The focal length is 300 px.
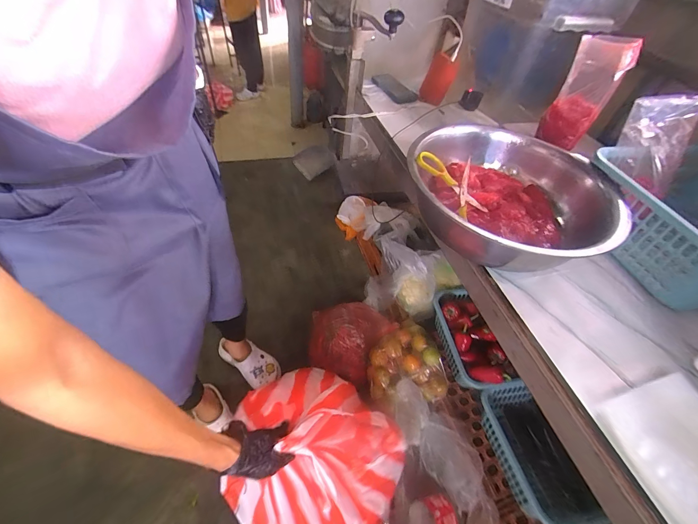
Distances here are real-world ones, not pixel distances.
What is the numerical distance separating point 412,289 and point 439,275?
11.2cm

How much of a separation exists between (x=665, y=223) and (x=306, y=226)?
4.265 ft

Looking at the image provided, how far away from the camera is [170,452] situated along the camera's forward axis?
31.8 centimetres

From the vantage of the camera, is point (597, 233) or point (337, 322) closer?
point (597, 233)

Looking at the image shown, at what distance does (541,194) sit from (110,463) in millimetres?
1357

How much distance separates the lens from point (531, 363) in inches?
17.46

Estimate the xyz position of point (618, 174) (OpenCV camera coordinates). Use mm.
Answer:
(469, -152, 530)

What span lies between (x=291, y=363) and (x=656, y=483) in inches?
35.98

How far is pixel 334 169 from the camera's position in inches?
77.07

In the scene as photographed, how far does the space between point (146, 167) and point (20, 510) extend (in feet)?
3.450

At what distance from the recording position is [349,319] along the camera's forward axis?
0.962 m

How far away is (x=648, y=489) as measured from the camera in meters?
0.329

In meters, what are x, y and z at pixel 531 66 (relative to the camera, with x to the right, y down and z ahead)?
(0.428, -0.460, 0.716)

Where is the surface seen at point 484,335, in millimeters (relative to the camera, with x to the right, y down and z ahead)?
(398, 218, 894)

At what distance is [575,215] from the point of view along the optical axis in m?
0.541

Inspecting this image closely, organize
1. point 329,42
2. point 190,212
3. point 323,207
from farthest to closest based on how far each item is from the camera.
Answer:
point 329,42
point 323,207
point 190,212

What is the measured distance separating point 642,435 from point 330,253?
1165 millimetres

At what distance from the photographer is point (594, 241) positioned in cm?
48.9

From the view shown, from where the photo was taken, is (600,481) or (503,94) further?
(503,94)

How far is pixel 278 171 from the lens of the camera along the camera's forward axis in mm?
1787

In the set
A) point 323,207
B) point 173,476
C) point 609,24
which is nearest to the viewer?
point 609,24

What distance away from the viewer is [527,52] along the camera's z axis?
0.700 meters

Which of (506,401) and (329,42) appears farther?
(329,42)
